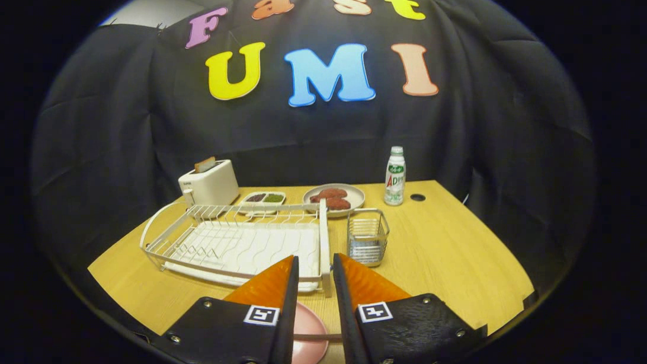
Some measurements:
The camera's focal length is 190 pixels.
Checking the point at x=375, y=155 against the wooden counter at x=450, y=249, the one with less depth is the wooden counter at x=450, y=249.
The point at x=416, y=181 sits 76.0 cm from the camera.
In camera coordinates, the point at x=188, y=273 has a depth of 29.9 cm.
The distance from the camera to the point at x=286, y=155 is 76.1 cm.
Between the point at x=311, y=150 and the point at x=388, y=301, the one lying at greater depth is the point at x=311, y=150.
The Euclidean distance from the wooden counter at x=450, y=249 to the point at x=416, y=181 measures 47.1 cm.
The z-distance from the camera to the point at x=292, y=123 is 71.0 cm.
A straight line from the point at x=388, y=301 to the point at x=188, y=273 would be 42.7 cm long.
